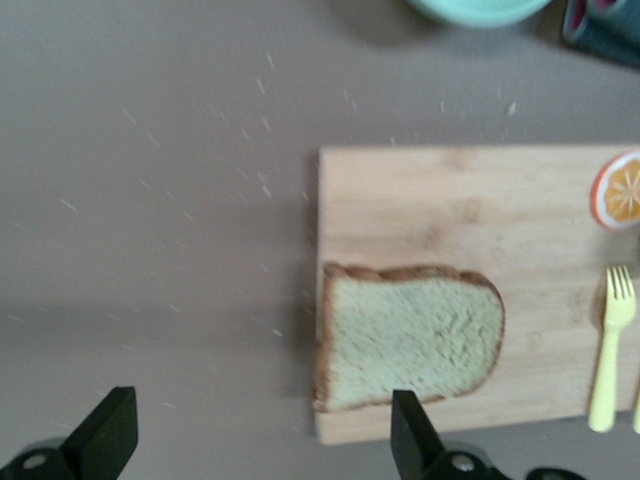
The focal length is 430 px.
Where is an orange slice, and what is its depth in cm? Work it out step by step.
Position in the image: (621, 196)
Endpoints: (621, 154), (621, 228)
Apparent size = 228 − 154 = 74 px
Physical size ≈ 5.7 cm
Distance = focal length × physical size / apparent size = 430 × 5.7 / 74 = 33.1 cm
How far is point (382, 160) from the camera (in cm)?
29.5
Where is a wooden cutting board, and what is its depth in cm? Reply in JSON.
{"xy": [501, 213], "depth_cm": 31.7}
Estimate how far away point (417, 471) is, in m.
0.116
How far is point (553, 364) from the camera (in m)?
0.365
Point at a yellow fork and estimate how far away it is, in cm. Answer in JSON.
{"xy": [621, 293], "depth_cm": 34.2}
